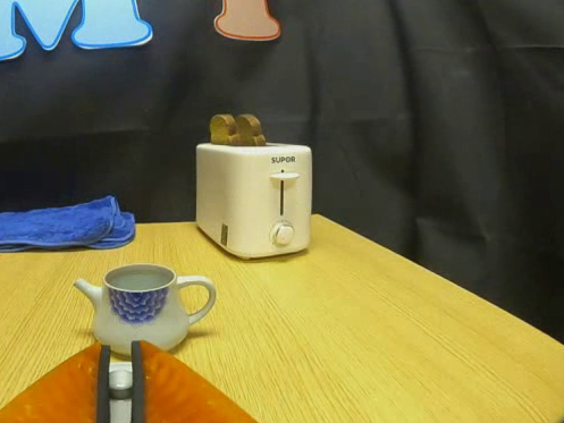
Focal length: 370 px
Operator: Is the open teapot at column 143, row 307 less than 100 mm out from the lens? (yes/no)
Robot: No
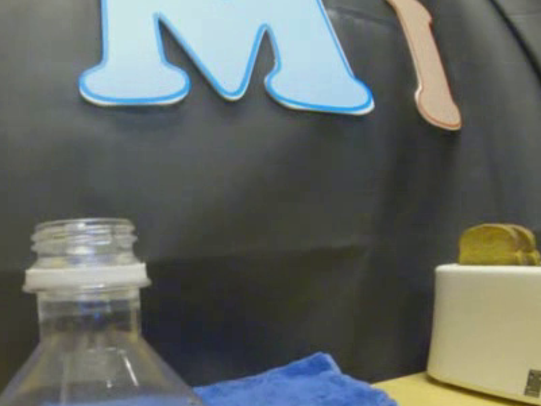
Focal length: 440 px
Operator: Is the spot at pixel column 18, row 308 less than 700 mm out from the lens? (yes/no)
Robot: Yes
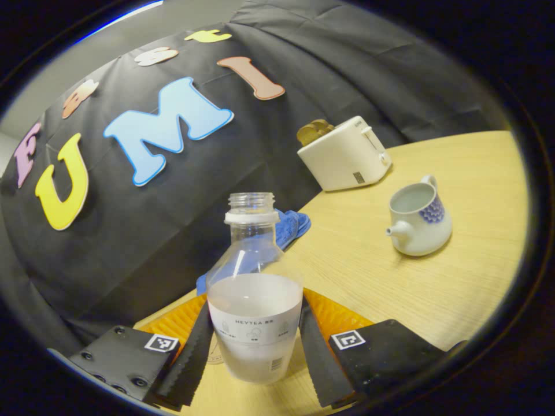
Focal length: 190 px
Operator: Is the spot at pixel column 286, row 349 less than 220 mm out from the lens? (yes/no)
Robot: Yes
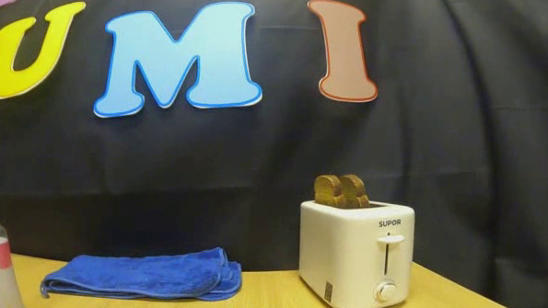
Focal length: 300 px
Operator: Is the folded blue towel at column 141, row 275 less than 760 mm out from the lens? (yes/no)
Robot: Yes
